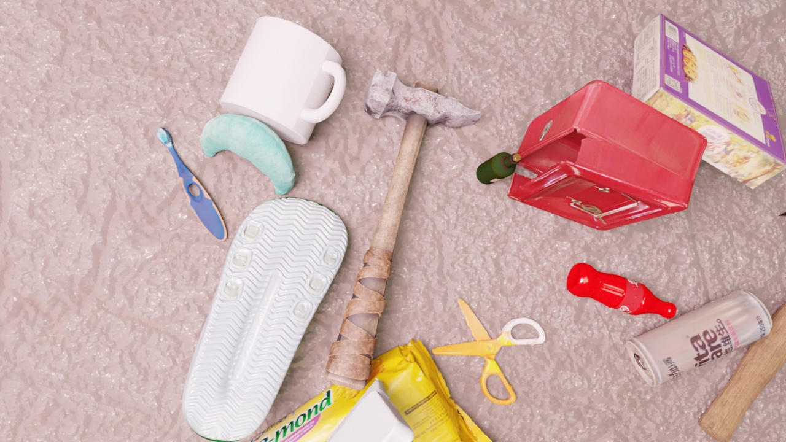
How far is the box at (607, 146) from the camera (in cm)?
55.3
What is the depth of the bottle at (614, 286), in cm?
60.9
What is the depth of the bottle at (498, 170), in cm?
56.6
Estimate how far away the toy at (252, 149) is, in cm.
55.6
